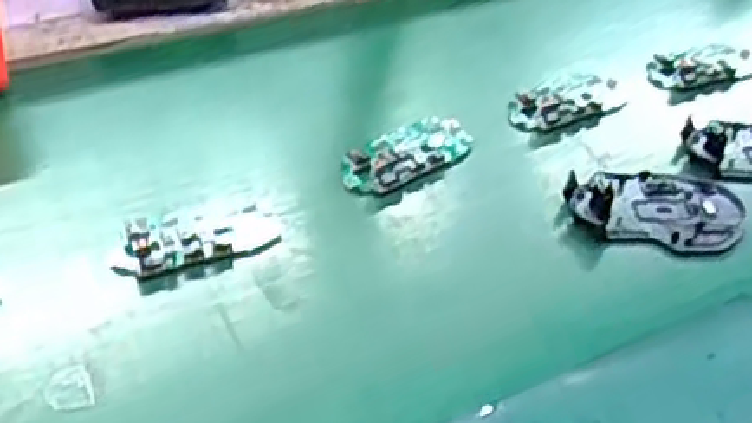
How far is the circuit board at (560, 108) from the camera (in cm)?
74.2
